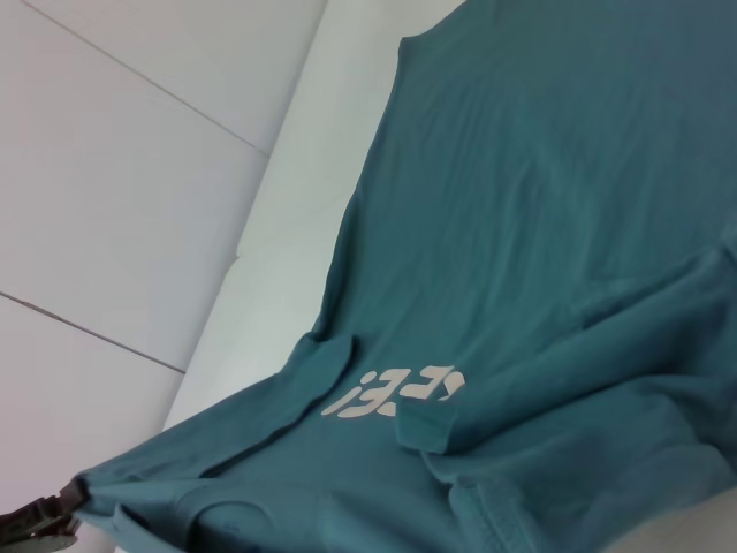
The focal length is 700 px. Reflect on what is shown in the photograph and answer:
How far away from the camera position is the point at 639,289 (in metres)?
0.374

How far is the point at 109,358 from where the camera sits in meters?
0.974

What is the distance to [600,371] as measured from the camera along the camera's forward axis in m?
0.338

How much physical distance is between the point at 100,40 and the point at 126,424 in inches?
22.34

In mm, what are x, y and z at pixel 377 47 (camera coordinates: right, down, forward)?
(2, -318, 961)

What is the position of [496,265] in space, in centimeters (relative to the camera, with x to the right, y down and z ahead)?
(8.7, -1.0, 49.7)

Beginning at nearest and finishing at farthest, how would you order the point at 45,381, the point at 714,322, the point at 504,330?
the point at 714,322 → the point at 504,330 → the point at 45,381

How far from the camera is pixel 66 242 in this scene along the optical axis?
0.970 metres

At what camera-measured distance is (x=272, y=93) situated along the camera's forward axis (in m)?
1.208

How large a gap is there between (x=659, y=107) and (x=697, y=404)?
0.680ft

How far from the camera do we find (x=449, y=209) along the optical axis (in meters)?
0.592

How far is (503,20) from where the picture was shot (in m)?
0.666

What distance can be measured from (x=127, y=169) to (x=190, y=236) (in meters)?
0.132

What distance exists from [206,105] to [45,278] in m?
0.376

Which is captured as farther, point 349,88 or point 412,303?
point 349,88

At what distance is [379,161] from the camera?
0.764 meters

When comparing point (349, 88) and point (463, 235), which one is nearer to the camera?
point (463, 235)

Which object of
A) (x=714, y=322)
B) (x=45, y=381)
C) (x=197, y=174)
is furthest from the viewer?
(x=197, y=174)

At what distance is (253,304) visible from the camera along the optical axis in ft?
2.957

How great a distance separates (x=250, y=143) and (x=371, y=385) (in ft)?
2.397

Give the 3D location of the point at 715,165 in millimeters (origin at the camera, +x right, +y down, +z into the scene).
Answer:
(182, -61, 378)

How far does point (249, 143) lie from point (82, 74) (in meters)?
0.267

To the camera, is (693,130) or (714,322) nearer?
(714,322)
